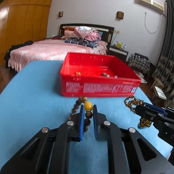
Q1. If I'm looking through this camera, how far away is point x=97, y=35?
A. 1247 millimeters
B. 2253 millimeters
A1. A. 1247 millimeters

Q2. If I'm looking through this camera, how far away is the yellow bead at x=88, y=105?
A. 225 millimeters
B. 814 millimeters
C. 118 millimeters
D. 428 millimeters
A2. C. 118 millimeters

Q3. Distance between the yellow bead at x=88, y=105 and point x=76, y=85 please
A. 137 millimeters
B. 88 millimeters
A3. B. 88 millimeters

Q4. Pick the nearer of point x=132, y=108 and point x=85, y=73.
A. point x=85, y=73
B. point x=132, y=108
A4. B. point x=132, y=108

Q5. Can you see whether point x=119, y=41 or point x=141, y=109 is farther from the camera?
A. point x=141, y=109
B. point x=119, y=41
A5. B. point x=119, y=41

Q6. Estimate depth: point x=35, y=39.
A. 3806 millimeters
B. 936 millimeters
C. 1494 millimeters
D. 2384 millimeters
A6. D. 2384 millimeters

